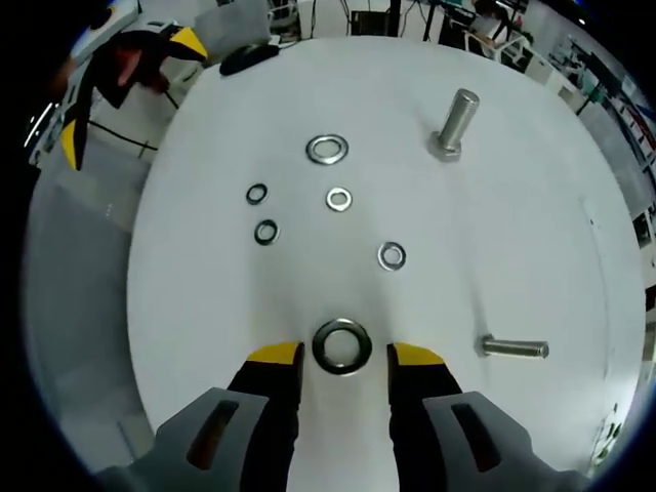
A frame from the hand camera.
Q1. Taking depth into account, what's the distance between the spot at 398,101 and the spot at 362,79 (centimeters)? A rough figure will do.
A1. I'd say 7 cm.

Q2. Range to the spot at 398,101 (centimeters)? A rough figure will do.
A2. 19 cm, roughly.

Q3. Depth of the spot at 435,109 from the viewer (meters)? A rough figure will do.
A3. The spot at 435,109 sits about 0.19 m away.

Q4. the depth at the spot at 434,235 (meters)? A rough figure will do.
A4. Around 0.14 m.

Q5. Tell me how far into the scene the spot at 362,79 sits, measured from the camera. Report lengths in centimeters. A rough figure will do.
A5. 21 cm from the camera.

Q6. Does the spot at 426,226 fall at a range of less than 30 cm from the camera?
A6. yep

